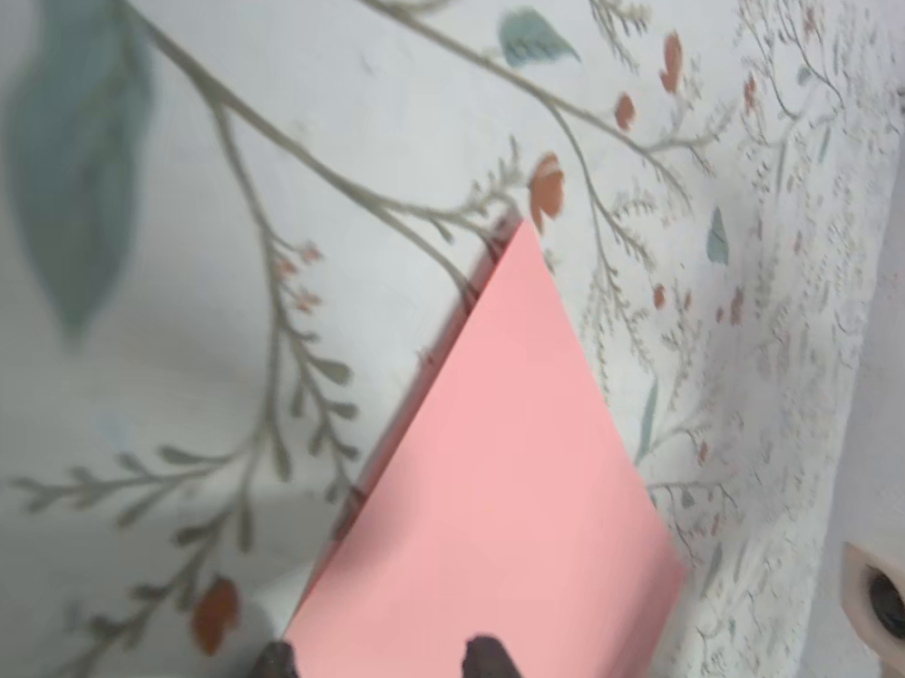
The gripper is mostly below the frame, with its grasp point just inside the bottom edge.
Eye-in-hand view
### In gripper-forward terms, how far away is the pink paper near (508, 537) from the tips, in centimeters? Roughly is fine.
5

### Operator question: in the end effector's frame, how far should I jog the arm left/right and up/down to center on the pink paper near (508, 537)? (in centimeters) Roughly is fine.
right 3 / down 2

